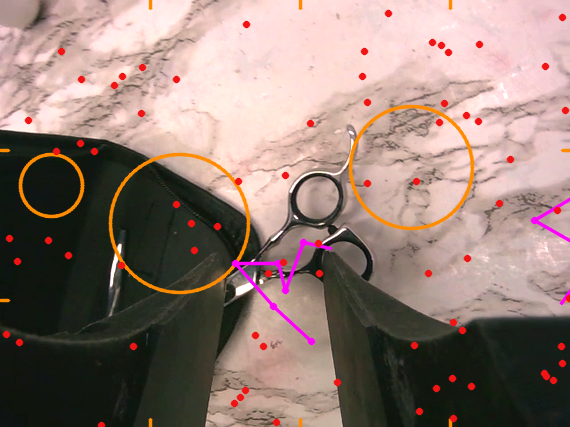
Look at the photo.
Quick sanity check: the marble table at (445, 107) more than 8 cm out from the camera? yep
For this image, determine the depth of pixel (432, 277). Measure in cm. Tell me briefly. Maybe 15.3 cm.
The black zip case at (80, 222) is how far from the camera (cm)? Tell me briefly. Close to 20.3 cm.
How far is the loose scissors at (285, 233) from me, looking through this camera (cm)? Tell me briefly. Close to 17.4 cm.
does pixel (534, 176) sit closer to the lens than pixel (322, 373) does yep
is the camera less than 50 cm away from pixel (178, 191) yep
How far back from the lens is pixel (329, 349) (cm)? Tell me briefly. Approximately 17.4 cm.
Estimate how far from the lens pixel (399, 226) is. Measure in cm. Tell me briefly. About 15.5 cm from the camera.
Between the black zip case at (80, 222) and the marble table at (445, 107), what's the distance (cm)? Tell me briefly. Roughly 20.2 cm.
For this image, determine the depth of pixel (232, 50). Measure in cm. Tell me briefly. 17.1 cm, roughly.
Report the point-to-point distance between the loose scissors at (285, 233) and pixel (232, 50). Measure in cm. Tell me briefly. That's roughly 9.4 cm.
